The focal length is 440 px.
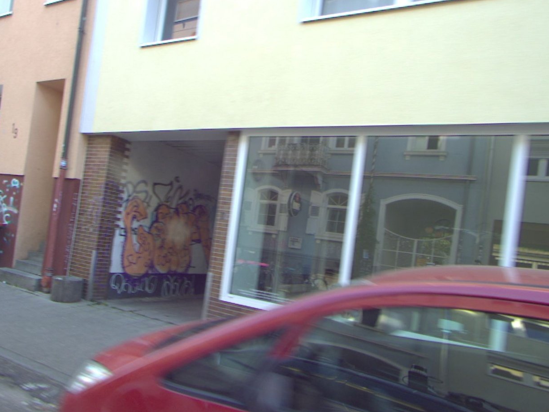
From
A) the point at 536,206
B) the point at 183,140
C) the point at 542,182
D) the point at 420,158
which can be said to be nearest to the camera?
the point at 183,140

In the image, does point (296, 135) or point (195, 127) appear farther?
point (195, 127)

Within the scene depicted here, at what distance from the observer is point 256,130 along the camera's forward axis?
20.2 ft

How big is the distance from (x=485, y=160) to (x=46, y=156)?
26.3ft

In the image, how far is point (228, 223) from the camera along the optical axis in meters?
6.20

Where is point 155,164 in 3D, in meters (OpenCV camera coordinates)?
(-2.34, -0.77, 8.52)

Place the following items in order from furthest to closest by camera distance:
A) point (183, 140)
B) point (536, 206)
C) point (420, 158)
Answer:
point (536, 206)
point (420, 158)
point (183, 140)

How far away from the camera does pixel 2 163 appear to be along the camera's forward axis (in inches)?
334

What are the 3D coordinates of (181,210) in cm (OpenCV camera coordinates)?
(-200, 8, 932)

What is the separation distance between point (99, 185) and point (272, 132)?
3313 millimetres

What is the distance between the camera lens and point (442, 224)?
10378 mm

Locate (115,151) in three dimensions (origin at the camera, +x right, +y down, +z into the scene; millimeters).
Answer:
(-2780, -921, 7545)

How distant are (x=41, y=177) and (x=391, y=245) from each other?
789 cm

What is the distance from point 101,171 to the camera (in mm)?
7456

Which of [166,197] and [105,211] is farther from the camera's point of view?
[166,197]

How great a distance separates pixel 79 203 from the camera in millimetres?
7595

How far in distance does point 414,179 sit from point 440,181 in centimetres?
52

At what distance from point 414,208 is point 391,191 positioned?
65 cm

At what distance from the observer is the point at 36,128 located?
27.4 feet

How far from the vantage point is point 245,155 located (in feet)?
20.4

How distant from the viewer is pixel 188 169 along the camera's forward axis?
9.48 metres

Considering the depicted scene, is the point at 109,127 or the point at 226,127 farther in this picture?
the point at 109,127

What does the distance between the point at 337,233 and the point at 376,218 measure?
4.00 ft
